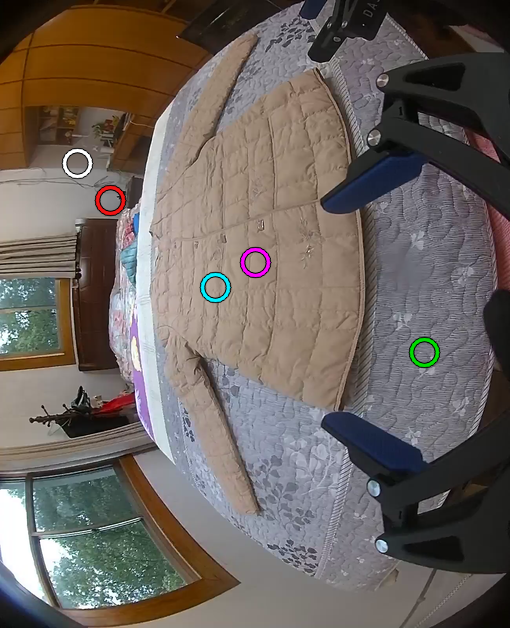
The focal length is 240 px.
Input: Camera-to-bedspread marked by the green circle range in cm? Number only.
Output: 18.8
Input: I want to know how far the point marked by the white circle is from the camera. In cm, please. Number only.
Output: 189.1
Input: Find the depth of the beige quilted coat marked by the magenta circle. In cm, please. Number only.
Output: 32.1
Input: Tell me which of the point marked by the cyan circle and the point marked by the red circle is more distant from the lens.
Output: point marked by the red circle
